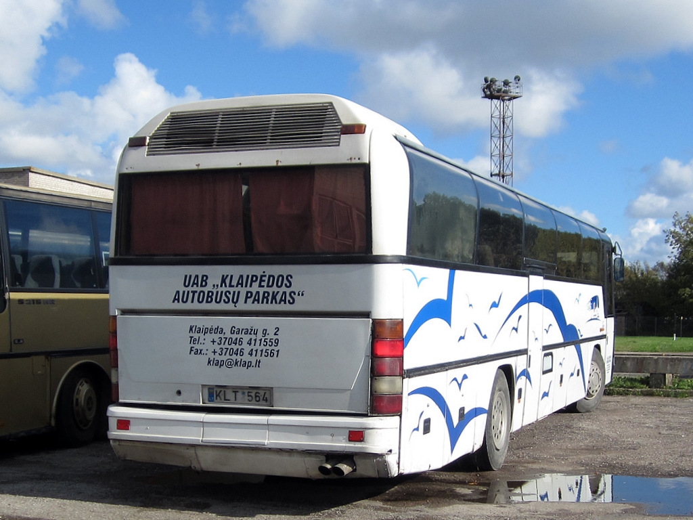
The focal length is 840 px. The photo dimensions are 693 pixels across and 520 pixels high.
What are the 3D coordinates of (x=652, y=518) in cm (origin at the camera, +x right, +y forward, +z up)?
(252, 689, -213)

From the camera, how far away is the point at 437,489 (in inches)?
319

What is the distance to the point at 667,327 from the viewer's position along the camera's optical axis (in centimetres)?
7888

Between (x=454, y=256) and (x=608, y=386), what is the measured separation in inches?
414

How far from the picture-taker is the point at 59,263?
10.5 m

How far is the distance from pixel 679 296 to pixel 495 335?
75.4 m

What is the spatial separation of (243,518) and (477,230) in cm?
372

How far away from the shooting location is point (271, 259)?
6902 millimetres

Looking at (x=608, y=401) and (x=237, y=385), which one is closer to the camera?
(x=237, y=385)

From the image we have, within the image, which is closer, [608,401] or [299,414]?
[299,414]

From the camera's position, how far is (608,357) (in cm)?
1541

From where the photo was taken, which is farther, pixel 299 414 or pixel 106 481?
pixel 106 481

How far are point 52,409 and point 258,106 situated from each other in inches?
203

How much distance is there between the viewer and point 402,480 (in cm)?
848

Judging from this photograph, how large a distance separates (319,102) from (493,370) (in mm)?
3661

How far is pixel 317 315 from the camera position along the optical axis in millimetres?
6750

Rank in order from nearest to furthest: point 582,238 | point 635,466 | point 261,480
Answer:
point 261,480
point 635,466
point 582,238

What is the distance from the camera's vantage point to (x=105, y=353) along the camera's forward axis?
432 inches

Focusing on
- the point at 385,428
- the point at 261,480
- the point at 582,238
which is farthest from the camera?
the point at 582,238

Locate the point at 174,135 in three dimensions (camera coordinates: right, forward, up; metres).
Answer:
(-1.52, 7.37, 1.09)

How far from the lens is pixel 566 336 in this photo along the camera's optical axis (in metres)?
12.3

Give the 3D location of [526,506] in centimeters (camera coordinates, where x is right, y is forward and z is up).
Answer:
(160, 745, -219)

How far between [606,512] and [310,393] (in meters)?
2.79
